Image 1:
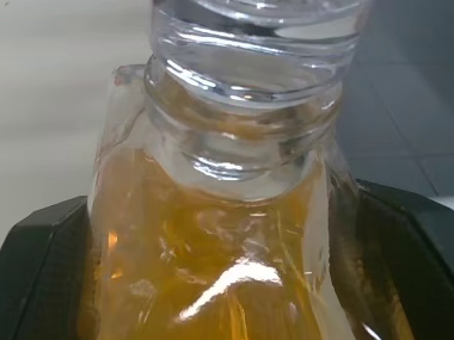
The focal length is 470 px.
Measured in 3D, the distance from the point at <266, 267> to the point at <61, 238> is 3.4cm.
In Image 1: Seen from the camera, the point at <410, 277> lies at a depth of 7.5cm.
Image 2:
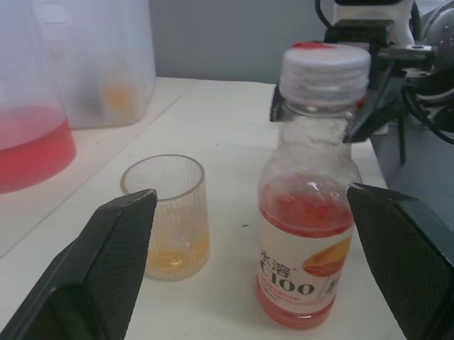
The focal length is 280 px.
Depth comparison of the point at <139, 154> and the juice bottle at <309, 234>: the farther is the point at <139, 154>.
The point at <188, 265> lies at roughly 24.7cm from the camera.
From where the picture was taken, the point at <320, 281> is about 18.1cm away.
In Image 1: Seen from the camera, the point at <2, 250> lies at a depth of 6.7cm.
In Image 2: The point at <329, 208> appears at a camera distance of 15.6cm.
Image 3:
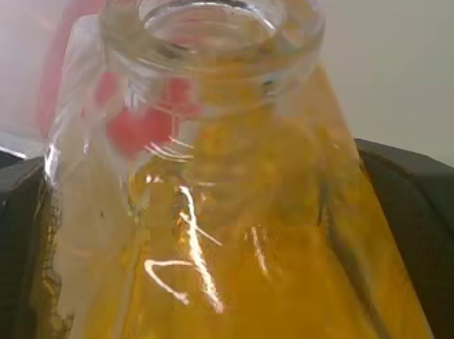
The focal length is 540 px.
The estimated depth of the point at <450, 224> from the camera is 7.3cm.
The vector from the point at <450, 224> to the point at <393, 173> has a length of 1.2cm.
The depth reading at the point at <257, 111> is 8.8cm.
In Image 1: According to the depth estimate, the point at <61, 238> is 7.1cm from the camera.
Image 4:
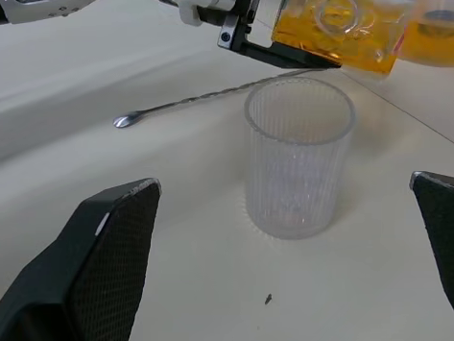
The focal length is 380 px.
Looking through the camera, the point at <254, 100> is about 23.1cm away.
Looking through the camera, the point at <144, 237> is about 9.3cm away.
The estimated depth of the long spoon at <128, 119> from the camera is 36.3cm.
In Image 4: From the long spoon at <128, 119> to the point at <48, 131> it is 7.3cm.
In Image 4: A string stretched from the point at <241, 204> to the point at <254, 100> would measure 9.4cm.
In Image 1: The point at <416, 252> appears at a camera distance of 7.3cm.
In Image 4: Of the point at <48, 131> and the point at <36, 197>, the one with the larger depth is the point at <48, 131>.
